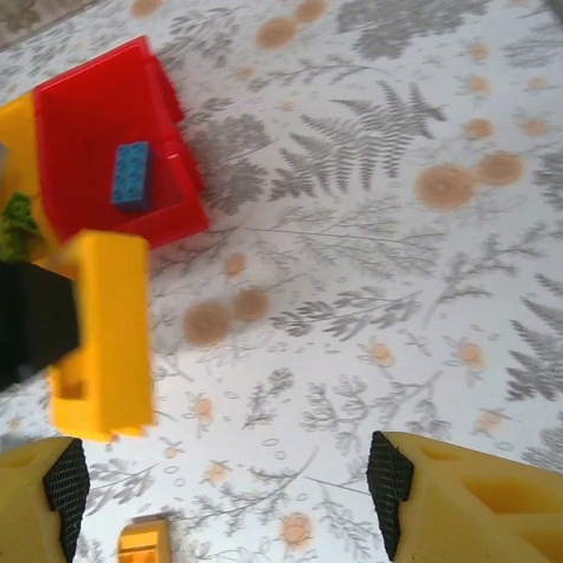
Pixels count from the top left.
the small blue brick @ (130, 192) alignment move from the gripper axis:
left by 8.1 cm, then down by 3.2 cm
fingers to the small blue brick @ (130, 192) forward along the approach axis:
34.5 cm
